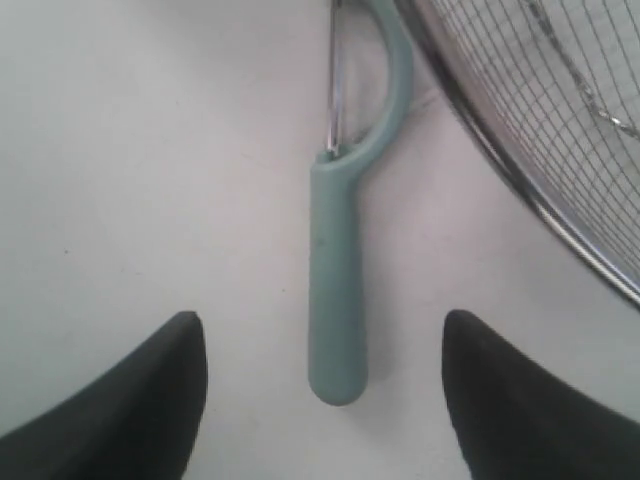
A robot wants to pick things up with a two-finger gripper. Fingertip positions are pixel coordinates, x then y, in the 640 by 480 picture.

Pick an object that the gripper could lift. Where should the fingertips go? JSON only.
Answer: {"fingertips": [[261, 304], [414, 307]]}

